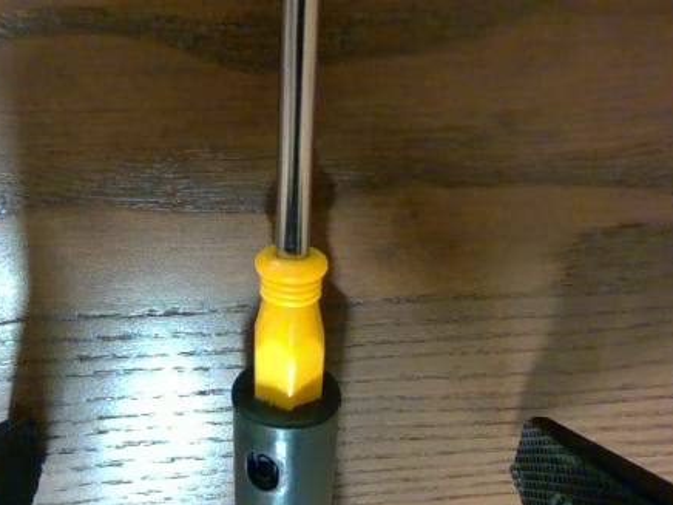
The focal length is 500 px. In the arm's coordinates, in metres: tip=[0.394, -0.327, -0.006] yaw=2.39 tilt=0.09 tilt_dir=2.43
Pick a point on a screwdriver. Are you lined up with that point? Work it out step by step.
Screwdriver: pixel (284, 393)
Going straight down, the gripper lands at: (270, 459)
Error right in the picture ≈ 0.001 m
Error up in the picture ≈ 0.022 m
Picture right, in the arm's axes = (cos(yaw), sin(yaw)) = (cos(2.39), sin(2.39)) = (-0.731, 0.683)
Picture up, in the arm's axes = (-sin(yaw), cos(yaw)) = (-0.683, -0.731)
Move = error right × picture right + error up × picture up = 0.001 × (-0.731, 0.683) + 0.022 × (-0.683, -0.731) = (-0.016, -0.015) m
Target = tip + move = (0.394, -0.327) + (-0.016, -0.015) = (0.378, -0.342) m
Distance to move = √((-0.016)² + (-0.015)²) = 0.022 m
Lined up (within 0.02 m)? 0.022 ≥ 0.02, so no
